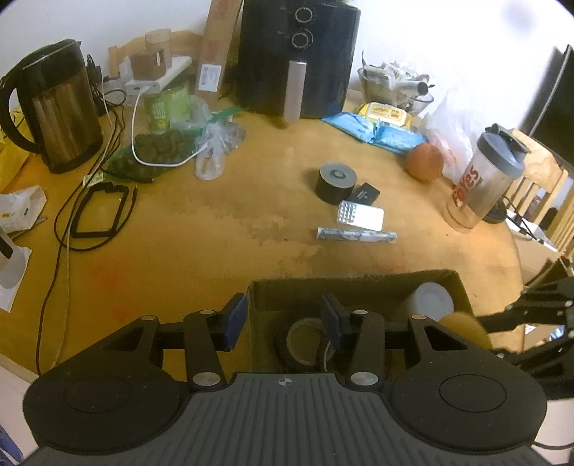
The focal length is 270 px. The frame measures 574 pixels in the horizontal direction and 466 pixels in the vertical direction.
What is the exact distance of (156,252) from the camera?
1.050ft

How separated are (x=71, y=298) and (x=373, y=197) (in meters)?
0.467

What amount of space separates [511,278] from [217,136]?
1.988 ft

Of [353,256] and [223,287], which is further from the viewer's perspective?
[353,256]

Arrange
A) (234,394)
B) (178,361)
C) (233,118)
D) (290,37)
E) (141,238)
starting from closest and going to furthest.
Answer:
(234,394), (178,361), (141,238), (290,37), (233,118)

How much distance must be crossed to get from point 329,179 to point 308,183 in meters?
0.055

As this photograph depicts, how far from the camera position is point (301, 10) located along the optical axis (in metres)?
0.346

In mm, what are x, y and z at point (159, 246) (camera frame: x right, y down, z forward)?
(-166, 9, 326)

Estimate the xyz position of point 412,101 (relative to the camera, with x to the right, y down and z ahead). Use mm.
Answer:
(329, -357, 564)

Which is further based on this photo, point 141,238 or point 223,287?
point 141,238

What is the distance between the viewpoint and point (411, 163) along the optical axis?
464mm

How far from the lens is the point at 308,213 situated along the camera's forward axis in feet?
1.276

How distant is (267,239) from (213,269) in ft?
0.269

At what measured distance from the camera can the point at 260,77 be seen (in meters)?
0.480

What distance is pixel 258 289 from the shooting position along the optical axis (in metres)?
0.240

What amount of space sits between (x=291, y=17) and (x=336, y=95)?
21.5 cm

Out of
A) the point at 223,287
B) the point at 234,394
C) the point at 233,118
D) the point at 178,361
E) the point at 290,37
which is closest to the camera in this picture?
the point at 234,394

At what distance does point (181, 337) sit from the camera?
0.090 meters

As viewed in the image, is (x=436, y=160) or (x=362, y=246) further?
(x=436, y=160)

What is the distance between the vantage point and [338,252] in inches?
13.88

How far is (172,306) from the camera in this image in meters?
0.281

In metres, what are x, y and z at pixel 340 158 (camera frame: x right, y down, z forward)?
(0.107, -0.155, 0.486)

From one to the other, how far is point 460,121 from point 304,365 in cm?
55.5
